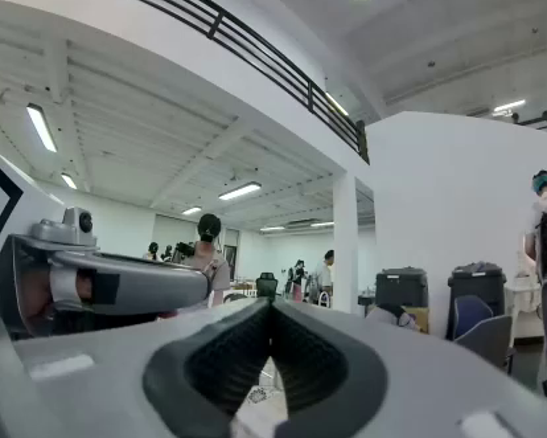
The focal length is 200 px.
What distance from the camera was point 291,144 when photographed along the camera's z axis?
6.801ft

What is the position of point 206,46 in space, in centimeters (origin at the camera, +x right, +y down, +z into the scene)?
(-54.4, -139.1, 124.3)

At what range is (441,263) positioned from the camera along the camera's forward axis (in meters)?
2.21

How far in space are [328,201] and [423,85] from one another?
475.7 cm

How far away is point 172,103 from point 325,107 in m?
2.24

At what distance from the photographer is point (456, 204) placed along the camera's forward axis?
85.44 inches

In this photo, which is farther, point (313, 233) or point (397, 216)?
point (313, 233)

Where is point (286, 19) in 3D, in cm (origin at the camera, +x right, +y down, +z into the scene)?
(23.7, -347.3, 252.8)

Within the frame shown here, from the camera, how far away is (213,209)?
17.847 feet

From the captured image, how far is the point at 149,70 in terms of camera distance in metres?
1.13

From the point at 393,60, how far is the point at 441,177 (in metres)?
3.94

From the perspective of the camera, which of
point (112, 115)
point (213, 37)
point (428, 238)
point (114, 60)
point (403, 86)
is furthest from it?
point (403, 86)

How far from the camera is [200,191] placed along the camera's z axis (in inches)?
164.82

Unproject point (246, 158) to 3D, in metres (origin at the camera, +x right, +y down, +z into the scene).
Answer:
(-0.393, -0.881, 2.788)

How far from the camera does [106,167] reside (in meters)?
3.02

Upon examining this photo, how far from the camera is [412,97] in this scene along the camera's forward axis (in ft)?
15.80

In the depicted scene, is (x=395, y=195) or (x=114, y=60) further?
(x=395, y=195)

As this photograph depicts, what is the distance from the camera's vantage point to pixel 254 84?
5.124 ft

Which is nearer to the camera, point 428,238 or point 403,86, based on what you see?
point 428,238

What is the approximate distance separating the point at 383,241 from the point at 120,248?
20.423ft

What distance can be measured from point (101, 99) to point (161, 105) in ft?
2.38

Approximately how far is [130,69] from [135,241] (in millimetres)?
4990

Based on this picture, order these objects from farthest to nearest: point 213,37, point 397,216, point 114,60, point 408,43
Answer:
1. point 408,43
2. point 397,216
3. point 213,37
4. point 114,60
